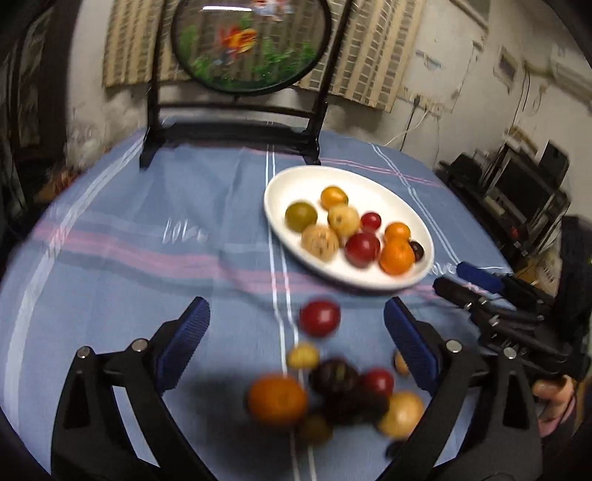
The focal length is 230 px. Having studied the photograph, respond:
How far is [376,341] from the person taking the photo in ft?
0.671

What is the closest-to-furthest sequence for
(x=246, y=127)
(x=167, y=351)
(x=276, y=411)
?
(x=167, y=351)
(x=276, y=411)
(x=246, y=127)

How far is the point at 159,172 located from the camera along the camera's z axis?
333mm

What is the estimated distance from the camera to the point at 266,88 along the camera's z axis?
0.367 metres

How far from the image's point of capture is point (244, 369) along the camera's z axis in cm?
16.2

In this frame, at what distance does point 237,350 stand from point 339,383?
90mm

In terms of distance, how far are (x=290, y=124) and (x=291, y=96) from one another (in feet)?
0.480

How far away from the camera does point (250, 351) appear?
174mm

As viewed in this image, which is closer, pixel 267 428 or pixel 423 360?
pixel 423 360

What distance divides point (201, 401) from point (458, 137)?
164.9 centimetres

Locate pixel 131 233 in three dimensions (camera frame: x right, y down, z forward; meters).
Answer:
(-0.202, -0.001, 0.226)

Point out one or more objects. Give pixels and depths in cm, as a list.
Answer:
- dark fruit (335,377): 15.6 cm
- black stand (251,44): 30.0 cm
- yellow fruit (401,414): 12.6 cm
- white oval plate (374,184): 39.6 cm
- red fruit (319,318): 18.2 cm

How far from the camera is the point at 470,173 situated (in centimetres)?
97.8

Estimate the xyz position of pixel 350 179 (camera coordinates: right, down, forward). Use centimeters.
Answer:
(9.9, -10.0, 39.8)

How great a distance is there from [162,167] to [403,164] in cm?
60.1

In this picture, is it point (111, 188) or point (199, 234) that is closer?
point (199, 234)

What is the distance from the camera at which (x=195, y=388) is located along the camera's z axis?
13.5 cm

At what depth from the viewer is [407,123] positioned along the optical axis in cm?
104.9
